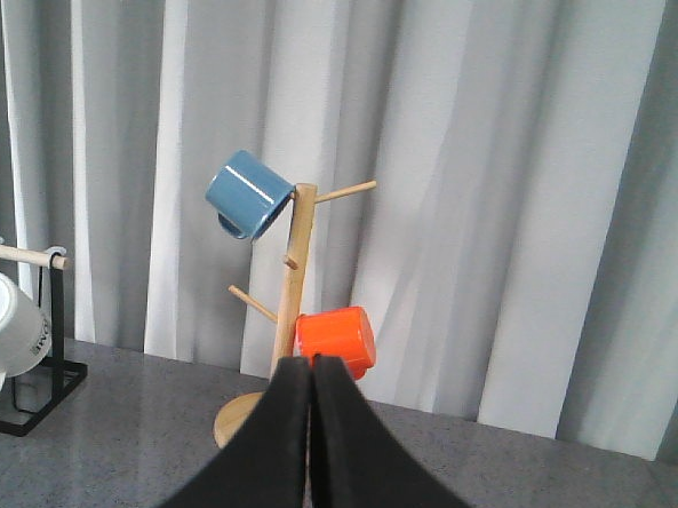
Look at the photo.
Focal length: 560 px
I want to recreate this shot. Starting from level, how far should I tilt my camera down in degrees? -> ~18 deg
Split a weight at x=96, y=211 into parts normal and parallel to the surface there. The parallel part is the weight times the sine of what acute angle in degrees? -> ~88 deg
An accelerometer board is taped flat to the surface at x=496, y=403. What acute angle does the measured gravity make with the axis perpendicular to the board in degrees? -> ~87 deg
